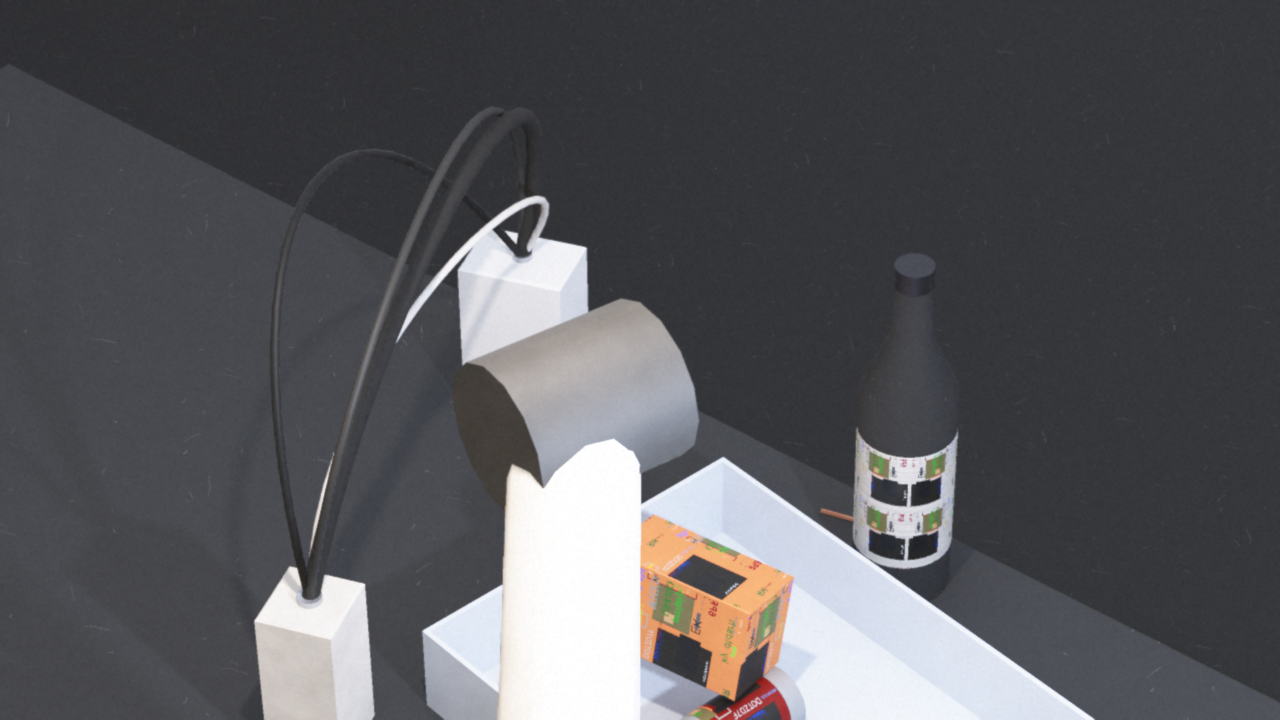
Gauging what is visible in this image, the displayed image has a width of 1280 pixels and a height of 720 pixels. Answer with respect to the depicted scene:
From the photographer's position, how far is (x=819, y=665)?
2734mm

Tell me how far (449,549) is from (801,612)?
286mm

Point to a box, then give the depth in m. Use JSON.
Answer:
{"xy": [708, 609], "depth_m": 2.598}

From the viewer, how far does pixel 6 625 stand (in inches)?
109.51

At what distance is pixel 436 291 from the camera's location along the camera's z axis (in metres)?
3.11

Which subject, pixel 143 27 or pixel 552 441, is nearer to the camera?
pixel 552 441

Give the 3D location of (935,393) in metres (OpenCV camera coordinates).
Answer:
(0.219, 0.025, 2.674)

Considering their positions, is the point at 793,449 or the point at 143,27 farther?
the point at 143,27

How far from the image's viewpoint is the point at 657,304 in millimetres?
4293

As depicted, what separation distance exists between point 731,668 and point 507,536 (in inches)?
26.59

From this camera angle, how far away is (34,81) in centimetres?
337.2

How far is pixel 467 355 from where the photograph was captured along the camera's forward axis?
2.95 m

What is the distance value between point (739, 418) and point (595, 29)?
0.83m

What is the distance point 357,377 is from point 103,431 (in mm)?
542

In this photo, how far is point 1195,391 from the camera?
415.5 cm

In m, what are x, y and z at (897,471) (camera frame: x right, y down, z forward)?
(0.193, 0.084, 2.706)

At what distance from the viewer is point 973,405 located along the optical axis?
4138 millimetres

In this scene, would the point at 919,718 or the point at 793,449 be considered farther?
the point at 793,449
